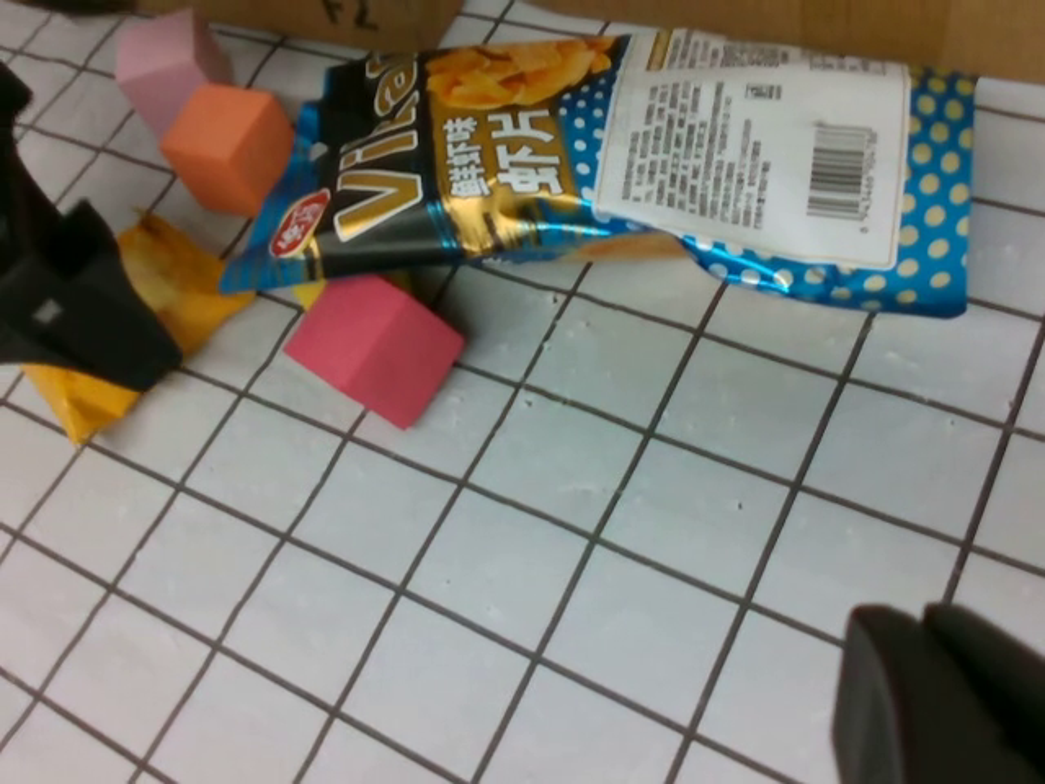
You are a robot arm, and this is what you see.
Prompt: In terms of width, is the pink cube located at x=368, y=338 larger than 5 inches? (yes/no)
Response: No

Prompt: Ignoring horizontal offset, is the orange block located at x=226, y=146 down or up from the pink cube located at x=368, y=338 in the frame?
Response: Up

